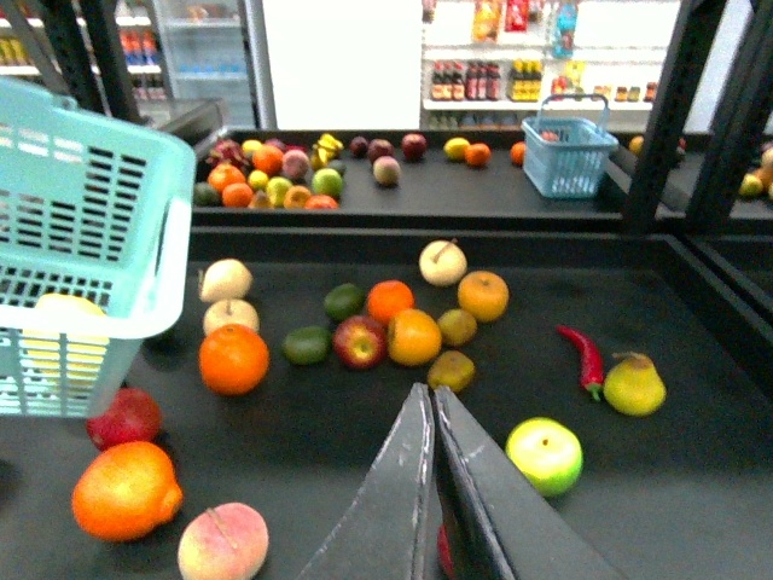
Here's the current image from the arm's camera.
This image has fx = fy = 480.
Question: Give me the width of the red apple at (358, 341), please. Give it in inches.
Answer: 3.2 inches

Question: Which is closer to where the photo was taken from, the red chilli or the basket?
Answer: the basket

Question: How far does the red apple at (358, 341) lie from the point of view of this shot? Give it in inches.
Answer: 28.6 inches

Question: Please give distance of the red chilli at (586, 354) from the peach at (222, 545). Give it in inches.
Answer: 22.7 inches

